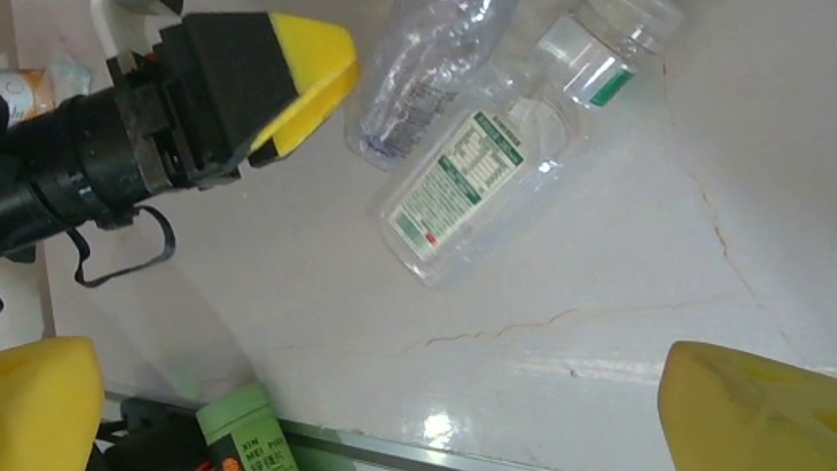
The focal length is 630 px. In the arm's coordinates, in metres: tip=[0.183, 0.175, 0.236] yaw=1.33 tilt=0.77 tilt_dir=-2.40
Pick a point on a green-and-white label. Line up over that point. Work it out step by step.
Green-and-white label: pixel (481, 155)
Going straight down, the gripper lands at: (712, 198)
Error right in the picture ≈ -0.079 m
Error up in the picture ≈ 0.018 m
Picture right, in the arm's axes = (cos(yaw), sin(yaw)) = (cos(1.33), sin(1.33)) = (0.238, 0.971)
Picture up, in the arm's axes = (-sin(yaw), cos(yaw)) = (-0.971, 0.238)
Move = error right × picture right + error up × picture up = -0.079 × (0.238, 0.971) + 0.018 × (-0.971, 0.238) = (-0.036, -0.072) m
New position = tip + move = (0.183, 0.175) + (-0.036, -0.072) = (0.147, 0.103) m
Distance to move = √((-0.036)² + (-0.072)²) = 0.080 m
Lined up before moving (within 0.02 m)? 0.080 ≥ 0.02, so no
